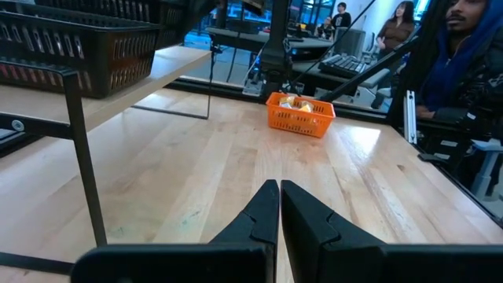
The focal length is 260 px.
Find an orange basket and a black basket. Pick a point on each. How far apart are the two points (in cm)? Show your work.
Orange basket: pixel (292, 120), depth ≈ 57.5 cm
Black basket: pixel (93, 43), depth ≈ 17.5 cm
Offset across the image ≈ 20.1 cm
Depth offset = 57.5 − 17.5 = 40.0 cm
Straight-line distance = √(offset across the image² + depth offset²) = √(20.1² + 40.0²) = 44.8 cm
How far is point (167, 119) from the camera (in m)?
0.56
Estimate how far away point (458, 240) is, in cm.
33.9
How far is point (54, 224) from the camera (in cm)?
27.4
